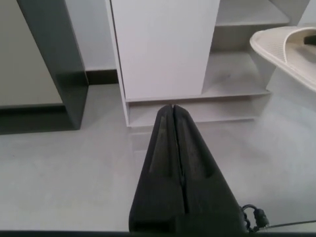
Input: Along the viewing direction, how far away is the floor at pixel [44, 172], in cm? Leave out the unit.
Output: 68.1
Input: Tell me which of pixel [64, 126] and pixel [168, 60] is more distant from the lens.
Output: pixel [64, 126]
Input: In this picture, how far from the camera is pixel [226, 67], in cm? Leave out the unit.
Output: 80.3
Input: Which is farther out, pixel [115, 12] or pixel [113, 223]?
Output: pixel [113, 223]
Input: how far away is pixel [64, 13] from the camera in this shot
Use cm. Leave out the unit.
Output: 71.3
